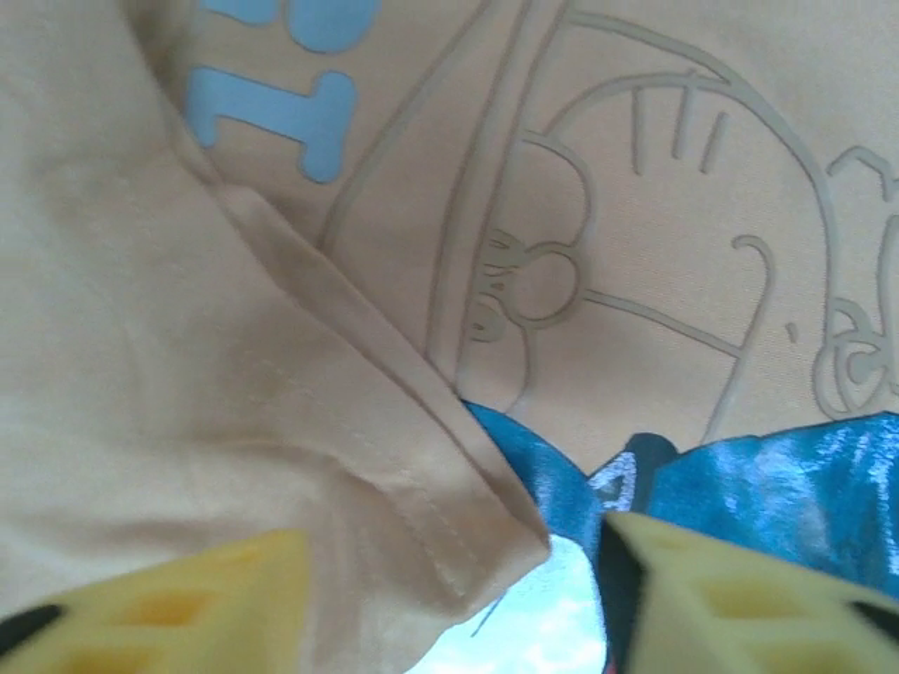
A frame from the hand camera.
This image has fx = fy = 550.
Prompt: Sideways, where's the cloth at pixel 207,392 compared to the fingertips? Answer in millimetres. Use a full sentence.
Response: I need to move sideways to line up with the cloth at pixel 207,392, and the move is 49 millimetres left.

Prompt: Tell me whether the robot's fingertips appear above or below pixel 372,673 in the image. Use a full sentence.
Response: In the image, the robot's fingertips are above pixel 372,673.

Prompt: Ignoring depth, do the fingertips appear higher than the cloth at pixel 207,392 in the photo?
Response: No.

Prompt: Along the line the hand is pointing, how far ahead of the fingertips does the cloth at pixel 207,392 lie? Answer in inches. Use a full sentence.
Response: Along the gripper's pointing direction, the cloth at pixel 207,392 lies ahead of the fingertips by 1 inch.

